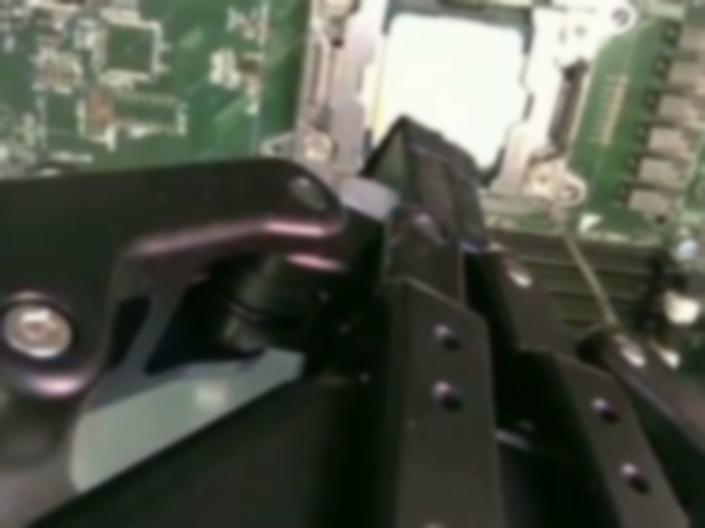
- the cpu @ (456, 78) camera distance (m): 0.232
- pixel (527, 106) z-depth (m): 0.239
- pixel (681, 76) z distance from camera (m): 0.234
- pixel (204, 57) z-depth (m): 0.238
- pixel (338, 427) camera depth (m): 0.086
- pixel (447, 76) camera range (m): 0.232
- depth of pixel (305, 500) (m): 0.075
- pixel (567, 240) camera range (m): 0.266
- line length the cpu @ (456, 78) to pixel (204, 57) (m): 0.075
